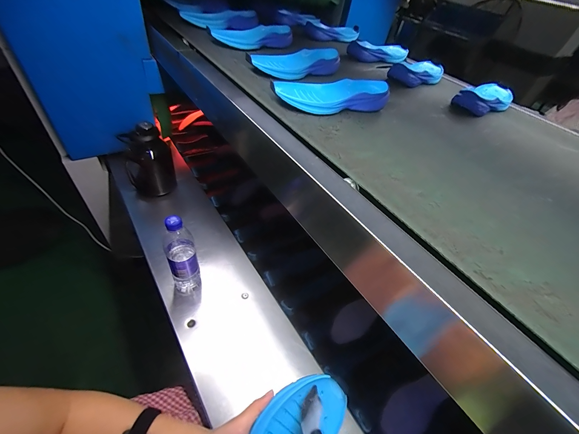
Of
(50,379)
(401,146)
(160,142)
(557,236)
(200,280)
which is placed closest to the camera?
(557,236)

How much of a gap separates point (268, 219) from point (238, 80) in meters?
0.419

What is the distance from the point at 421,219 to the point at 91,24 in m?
0.930

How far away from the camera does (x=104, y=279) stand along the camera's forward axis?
178.7cm

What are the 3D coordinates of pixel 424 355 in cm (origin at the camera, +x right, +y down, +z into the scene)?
(22.1, 22.7, 42.3)

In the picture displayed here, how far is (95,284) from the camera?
1.782 m

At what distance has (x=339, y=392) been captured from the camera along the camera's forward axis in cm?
36.4

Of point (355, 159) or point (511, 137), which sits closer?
point (355, 159)

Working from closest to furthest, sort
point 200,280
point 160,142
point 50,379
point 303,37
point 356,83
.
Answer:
point 356,83 → point 200,280 → point 160,142 → point 303,37 → point 50,379

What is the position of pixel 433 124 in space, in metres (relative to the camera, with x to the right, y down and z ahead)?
(0.315, -0.203, 0.563)

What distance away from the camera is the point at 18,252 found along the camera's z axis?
157.4 cm

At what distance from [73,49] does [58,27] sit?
0.320ft

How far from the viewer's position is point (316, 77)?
0.671 meters

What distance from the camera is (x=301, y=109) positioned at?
1.597ft

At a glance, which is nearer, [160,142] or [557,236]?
[557,236]

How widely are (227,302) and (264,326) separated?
0.110 metres

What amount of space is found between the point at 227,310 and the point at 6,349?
2.008 metres

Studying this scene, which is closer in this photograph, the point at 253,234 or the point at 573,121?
the point at 253,234

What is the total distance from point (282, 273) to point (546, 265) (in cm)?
57.5

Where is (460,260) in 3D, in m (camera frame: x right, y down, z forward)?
(0.195, 0.050, 0.294)

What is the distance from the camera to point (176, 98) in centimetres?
97.2

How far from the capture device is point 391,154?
435 mm

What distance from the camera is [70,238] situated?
1.639 metres
